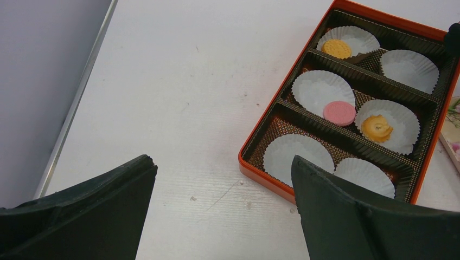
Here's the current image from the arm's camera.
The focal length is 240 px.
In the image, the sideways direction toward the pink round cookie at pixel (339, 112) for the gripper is right.
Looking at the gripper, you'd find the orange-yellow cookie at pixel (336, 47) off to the right in this shot.
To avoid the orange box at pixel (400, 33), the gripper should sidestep left.
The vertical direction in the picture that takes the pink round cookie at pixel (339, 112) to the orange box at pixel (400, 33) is up.
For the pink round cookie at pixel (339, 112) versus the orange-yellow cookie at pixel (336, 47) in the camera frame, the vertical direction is down.
